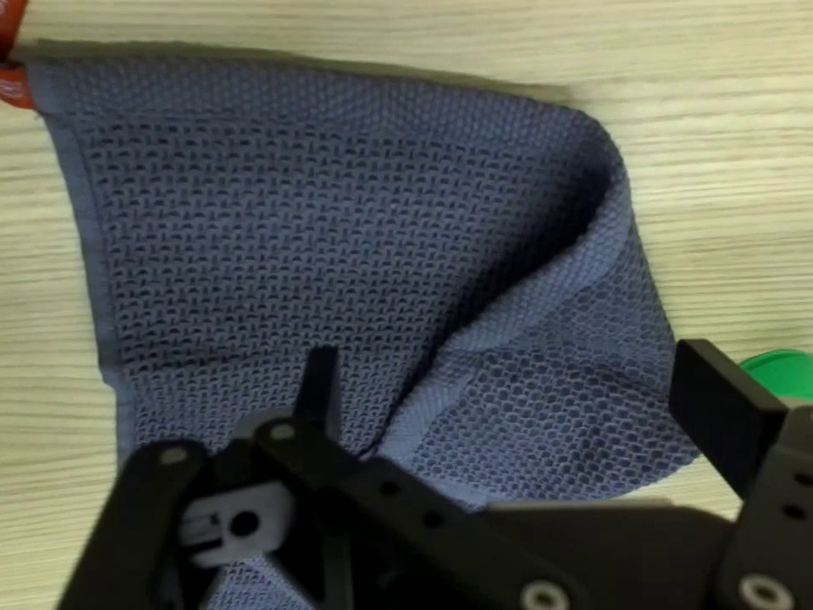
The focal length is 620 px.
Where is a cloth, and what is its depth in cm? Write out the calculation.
Location: (382, 217)
Opposite edges: (83, 250), (665, 318)
Apparent size = √((665 - 83)² + (318 - 250)²) = 586 px
Real size ≈ 20.8 cm
Depth = focal length · real size / apparent size = 620 · 20.8 / 586 = 22.0 cm
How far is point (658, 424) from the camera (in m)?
0.25
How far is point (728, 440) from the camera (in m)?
0.13
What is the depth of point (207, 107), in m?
0.18
